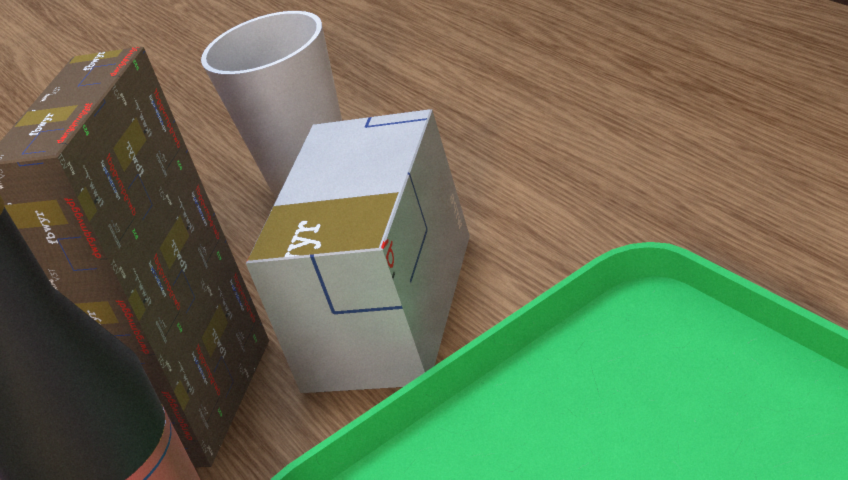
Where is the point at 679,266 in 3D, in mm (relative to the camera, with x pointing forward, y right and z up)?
(617, 123, -13)

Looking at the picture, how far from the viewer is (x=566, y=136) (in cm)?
76.5

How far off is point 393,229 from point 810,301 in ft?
0.639

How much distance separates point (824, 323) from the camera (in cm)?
54.7

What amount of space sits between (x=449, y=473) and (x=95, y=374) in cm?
18.8

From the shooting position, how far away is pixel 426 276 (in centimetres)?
62.5

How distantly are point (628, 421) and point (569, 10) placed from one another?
0.419 meters

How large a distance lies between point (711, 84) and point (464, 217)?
6.93 inches

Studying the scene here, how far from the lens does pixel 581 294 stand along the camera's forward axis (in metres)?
0.623

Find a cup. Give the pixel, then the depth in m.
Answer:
(274, 89), 0.723 m

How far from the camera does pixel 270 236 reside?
1.968ft

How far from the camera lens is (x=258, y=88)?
28.42 inches

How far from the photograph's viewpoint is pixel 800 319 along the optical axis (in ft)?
1.826

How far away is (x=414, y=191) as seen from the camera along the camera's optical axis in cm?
61.9

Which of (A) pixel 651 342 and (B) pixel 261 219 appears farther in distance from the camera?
(B) pixel 261 219

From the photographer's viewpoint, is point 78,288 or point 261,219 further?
point 261,219

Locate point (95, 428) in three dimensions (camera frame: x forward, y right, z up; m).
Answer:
(0.423, -0.108, -0.062)

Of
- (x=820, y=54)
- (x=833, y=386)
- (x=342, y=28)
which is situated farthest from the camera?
(x=342, y=28)
